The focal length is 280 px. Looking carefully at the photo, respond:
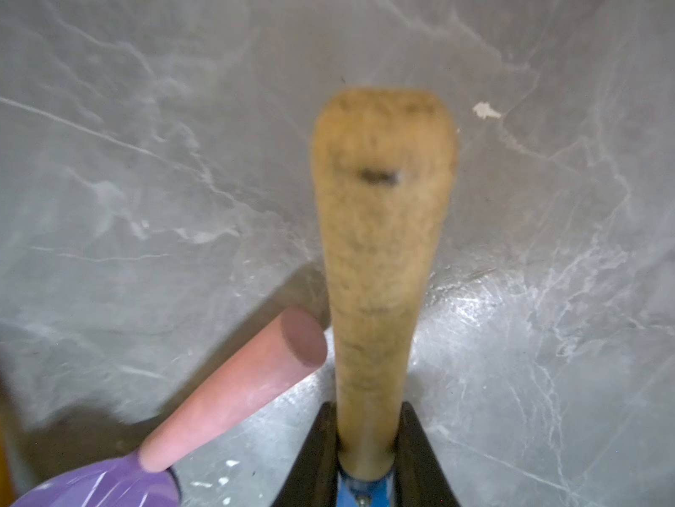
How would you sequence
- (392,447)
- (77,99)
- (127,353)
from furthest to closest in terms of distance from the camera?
(127,353), (77,99), (392,447)

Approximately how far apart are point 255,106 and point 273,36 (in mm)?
23

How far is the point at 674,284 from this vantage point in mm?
108

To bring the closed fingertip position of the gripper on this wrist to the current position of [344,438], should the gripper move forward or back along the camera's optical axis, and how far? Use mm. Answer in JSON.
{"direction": "back", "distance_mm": 20}

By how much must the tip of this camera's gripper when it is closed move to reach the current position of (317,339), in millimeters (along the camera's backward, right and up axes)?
(-22, -16, 18)

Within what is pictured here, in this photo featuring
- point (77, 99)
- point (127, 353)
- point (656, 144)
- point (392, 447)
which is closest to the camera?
point (392, 447)

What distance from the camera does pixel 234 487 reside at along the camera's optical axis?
0.528 feet

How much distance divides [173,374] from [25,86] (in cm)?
12.5

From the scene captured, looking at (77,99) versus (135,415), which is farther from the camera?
(135,415)

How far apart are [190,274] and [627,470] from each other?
0.757 ft

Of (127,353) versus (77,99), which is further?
(127,353)

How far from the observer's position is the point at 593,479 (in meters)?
0.135

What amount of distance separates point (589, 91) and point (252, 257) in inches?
5.63

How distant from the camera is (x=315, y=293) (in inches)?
5.02

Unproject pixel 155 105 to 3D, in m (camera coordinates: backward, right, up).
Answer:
(-0.117, -0.070, 0.053)

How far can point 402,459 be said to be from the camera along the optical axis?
70mm

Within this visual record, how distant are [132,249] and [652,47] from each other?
0.701 ft

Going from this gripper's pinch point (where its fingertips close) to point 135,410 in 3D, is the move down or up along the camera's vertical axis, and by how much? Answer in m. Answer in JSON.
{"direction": "down", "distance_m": 0.024}

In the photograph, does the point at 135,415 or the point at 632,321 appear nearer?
the point at 632,321

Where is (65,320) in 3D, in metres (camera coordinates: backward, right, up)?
(-0.145, -0.127, -0.029)

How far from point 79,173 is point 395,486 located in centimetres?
15.9

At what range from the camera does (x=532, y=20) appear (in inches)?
3.69

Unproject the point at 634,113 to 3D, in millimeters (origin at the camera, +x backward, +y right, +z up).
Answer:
(-96, 109, 48)

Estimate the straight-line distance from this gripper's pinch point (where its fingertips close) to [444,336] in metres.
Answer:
0.053

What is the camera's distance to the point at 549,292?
0.115 metres

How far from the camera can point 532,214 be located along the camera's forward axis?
0.356 ft

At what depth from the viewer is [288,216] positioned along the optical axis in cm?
12.1
